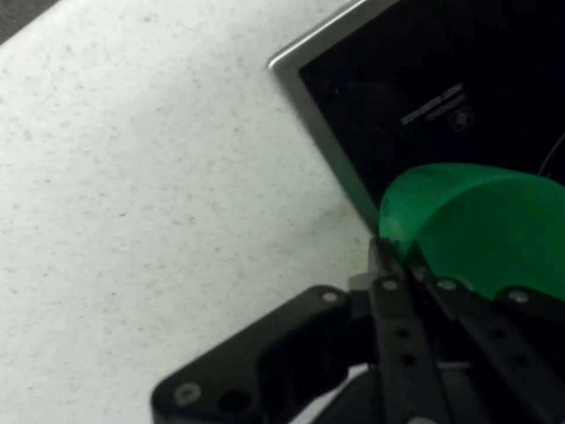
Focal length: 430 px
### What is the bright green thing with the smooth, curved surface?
It looks like a green plastic cup or bowl.

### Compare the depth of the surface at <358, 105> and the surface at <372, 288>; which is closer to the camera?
surface at <372, 288>

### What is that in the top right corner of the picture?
A glossy black panel with a silver rim, probably a cooktop

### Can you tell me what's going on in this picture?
A black robotic gripper is holding a green cup-like object over a speckled white surface, beside a glossy black panel with a metallic edge.

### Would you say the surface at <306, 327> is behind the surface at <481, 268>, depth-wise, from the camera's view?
no

